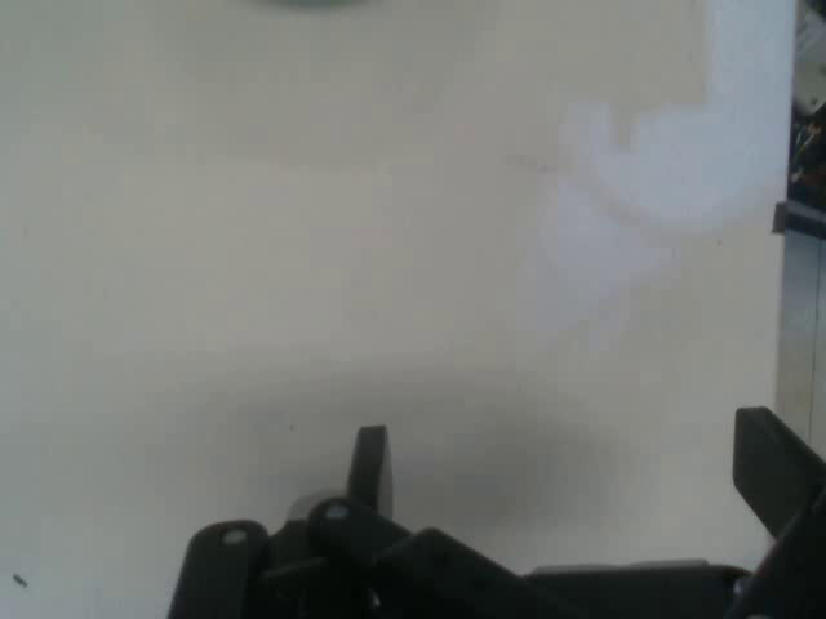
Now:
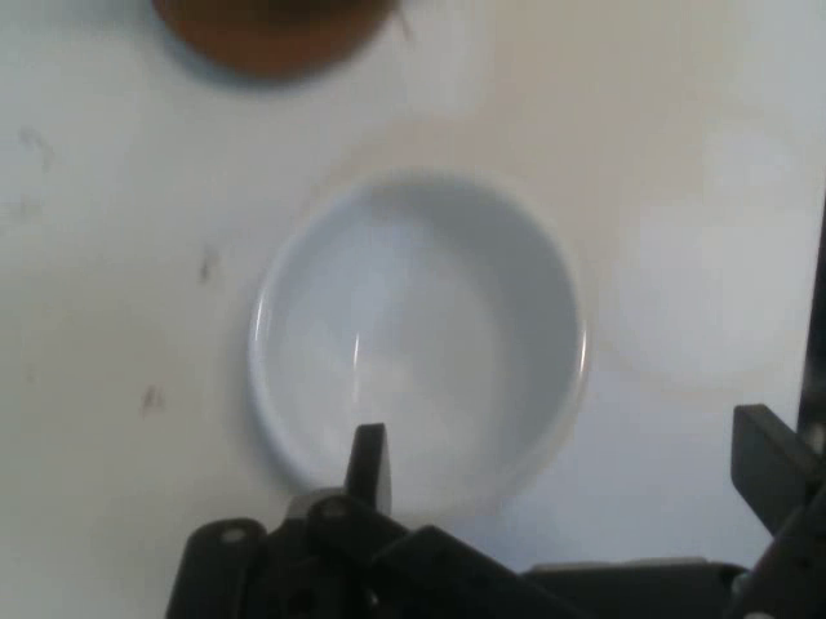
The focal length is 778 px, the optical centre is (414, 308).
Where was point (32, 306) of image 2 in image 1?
out of view
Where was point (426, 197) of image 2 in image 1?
out of view
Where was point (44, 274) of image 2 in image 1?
out of view
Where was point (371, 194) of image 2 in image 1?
out of view
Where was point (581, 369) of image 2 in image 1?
out of view
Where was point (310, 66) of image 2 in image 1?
out of view
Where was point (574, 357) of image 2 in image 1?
out of view
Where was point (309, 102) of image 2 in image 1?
out of view
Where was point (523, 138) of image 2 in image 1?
out of view
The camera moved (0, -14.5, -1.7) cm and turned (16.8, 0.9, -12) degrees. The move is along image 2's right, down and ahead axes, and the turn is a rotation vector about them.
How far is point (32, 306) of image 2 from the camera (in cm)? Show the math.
Match in image 1: out of view, so can't triangulate
Depth: about 42.2 cm
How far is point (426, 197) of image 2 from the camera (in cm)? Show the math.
Match in image 1: out of view, so can't triangulate
Depth: about 38.3 cm
